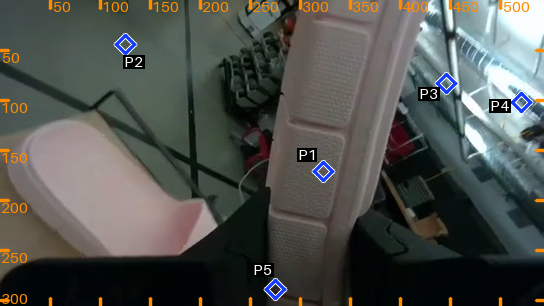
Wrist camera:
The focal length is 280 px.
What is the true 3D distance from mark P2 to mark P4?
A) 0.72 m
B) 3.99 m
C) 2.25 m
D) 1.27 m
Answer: B
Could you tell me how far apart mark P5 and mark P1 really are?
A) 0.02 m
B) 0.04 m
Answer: B
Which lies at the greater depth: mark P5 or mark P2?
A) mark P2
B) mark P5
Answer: A
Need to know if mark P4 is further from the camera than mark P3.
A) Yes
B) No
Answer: B
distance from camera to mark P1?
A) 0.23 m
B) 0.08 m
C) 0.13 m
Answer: B
